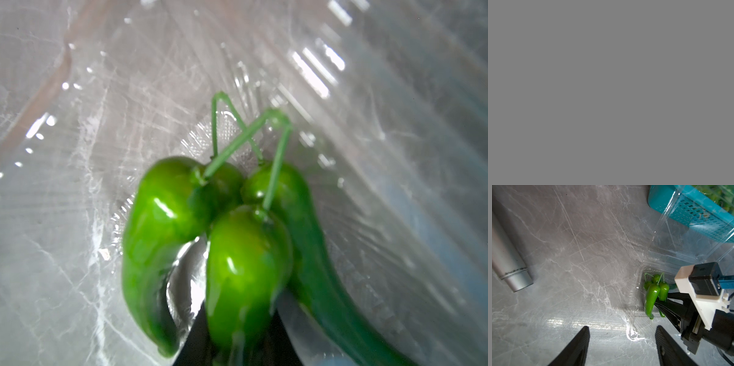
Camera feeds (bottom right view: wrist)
Projected onto the approach axis, the distance from the fingertips to the grey cylinder at (505, 259) comes to 6.4 centimetres.
The lateral offset of the grey cylinder at (505, 259) from the gripper fingertips is 15.5 centimetres to the left.
The gripper's vertical error to the grey cylinder at (505, 259), expressed in its own frame, is 4.4 centimetres up.
